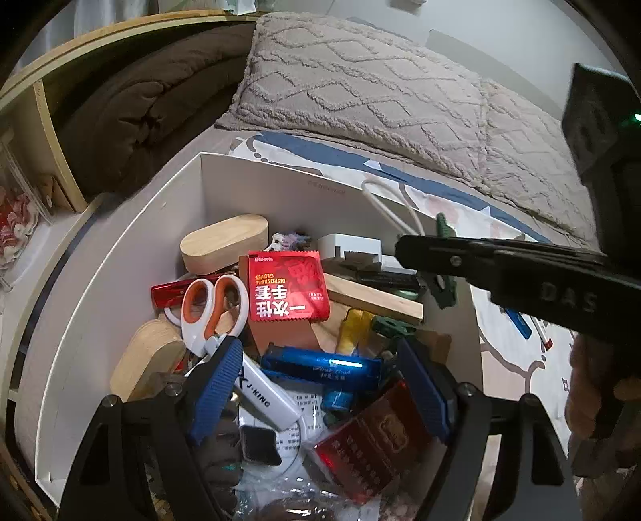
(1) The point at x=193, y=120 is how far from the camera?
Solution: 375 mm.
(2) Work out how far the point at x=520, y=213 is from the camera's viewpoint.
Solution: 510 mm.
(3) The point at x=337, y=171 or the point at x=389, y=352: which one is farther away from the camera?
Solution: The point at x=337, y=171.
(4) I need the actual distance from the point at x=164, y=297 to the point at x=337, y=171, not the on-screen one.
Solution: 318 mm.
